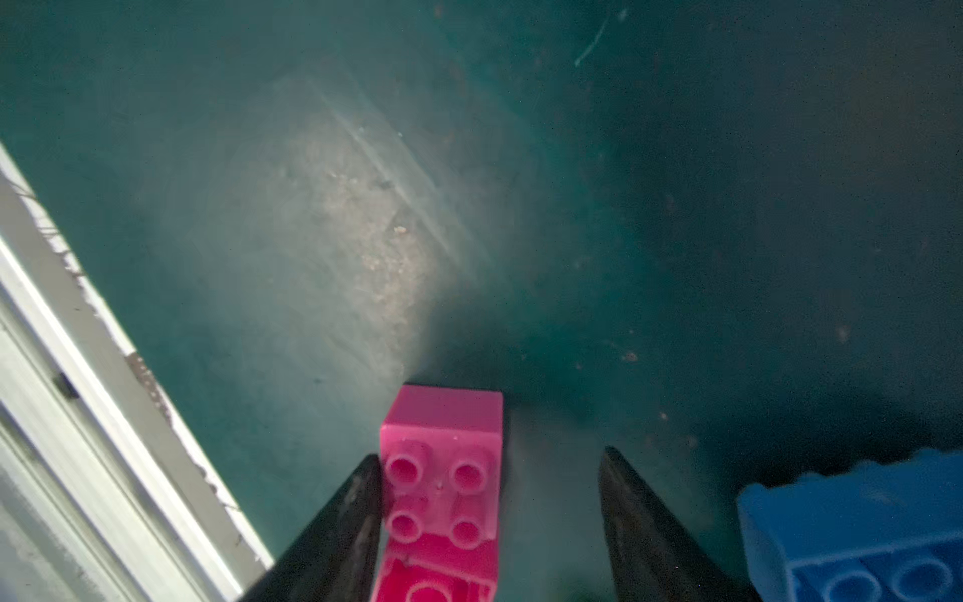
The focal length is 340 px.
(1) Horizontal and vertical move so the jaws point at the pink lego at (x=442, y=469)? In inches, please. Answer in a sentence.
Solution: Move the gripper 0.4 in to the left and 0.3 in up.
